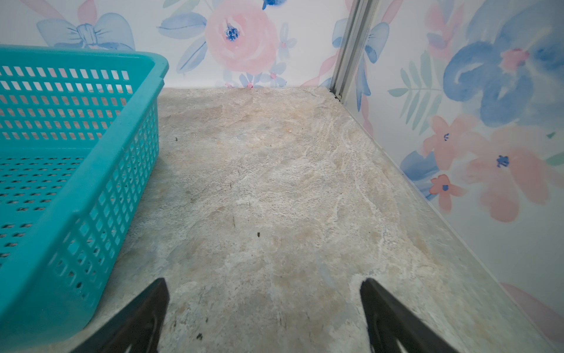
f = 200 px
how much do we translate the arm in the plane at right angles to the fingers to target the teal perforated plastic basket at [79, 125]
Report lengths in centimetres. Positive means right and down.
-25.2, -2.8
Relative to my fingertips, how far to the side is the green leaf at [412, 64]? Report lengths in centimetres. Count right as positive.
+21.7
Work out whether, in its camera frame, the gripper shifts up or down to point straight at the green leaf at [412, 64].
up
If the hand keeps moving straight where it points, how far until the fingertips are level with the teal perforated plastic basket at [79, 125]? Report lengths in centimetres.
19.0
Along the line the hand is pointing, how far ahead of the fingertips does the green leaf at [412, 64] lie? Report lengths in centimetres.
29.1
